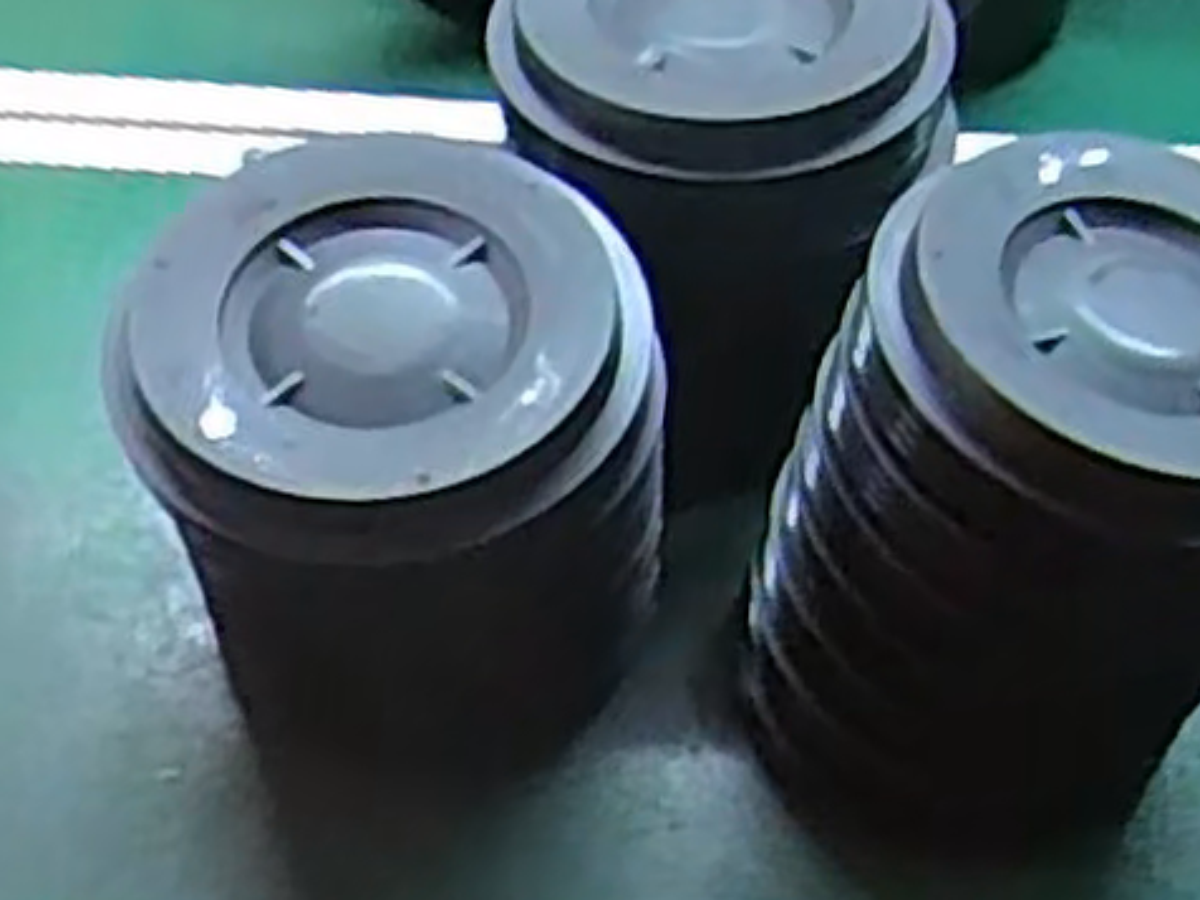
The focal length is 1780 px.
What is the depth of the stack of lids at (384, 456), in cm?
44.7
